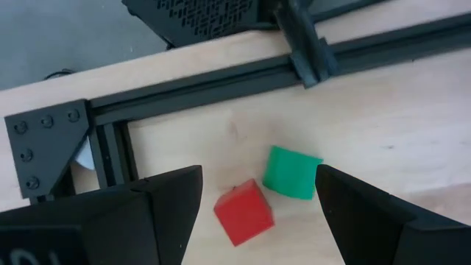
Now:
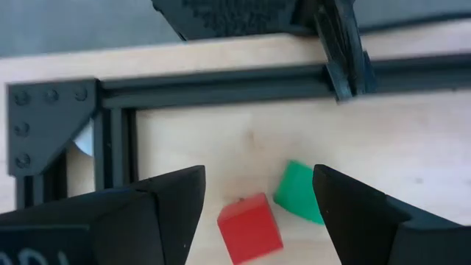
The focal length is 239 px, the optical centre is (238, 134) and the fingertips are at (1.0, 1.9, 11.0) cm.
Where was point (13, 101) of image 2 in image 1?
[13, 131]
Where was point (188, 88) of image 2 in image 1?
[170, 96]
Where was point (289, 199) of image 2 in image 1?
[277, 182]
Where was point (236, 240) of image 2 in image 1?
[233, 224]
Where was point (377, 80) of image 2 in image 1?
[338, 63]
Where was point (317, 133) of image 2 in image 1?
[294, 118]
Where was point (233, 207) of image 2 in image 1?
[227, 195]
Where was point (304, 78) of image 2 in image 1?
[274, 69]
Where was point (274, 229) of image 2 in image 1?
[267, 211]
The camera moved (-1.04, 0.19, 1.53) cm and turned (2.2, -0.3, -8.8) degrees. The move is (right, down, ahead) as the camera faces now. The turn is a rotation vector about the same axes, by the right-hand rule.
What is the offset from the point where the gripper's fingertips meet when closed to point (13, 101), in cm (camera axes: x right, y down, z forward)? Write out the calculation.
Match in image 1: (13, 131)
Lens distortion: small
Without the rotation = (13, 131) rotated by (-2.2, 0.3, 8.8) degrees = (18, 106)
Disparity in x = 18 - 13 = 5 px, too small to triangulate
Depth ≈ 15.8 cm
Right of the camera = (x - centre x) × depth / focal length = (13 - 238) × 15.8 / 239 = -14.9 cm
Down from the camera = (y - centre y) × depth / focal length = (101 - 134) × 15.8 / 239 = -2.2 cm
From the fingertips = (right, down, depth) - fingertips = (-14.9, -2.2, 15.8) - (1.0, 1.9, 11.0) = (-15.9, -4.1, 4.8) cm
Between the fingers? no
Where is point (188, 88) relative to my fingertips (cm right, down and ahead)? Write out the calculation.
Match in image 1: (170, 96)
Lens distortion: small
Without the rotation = (170, 96) rotated by (-2.2, 0.3, 8.8) degrees = (178, 96)
Disparity in x = 178 - 188 = -10 px
Pixels from centre = 178 - 238 = -60 px
Depth = (focal length × move right - pixels from centre × move ahead) / disparity = (239 × (-1.04) - (-60) × 1.53) / (-10) = (-248.56 - (-91.8)) / (-10) = -156.76 / (-10) = 15.7 cm
Right of the camera = (x - centre x) × depth / focal length = (188 - 238) × 15.7 / 239 = -3.3 cm
Down from the camera = (y - centre y) × depth / focal length = (88 - 134) × 15.7 / 239 = -3.0 cm
From the fingertips = (right, down, depth) - fingertips = (-3.3, -3.0, 15.7) - (1.0, 1.9, 11.0) = (-4.3, -4.9, 4.7) cm
Between the fingers? no
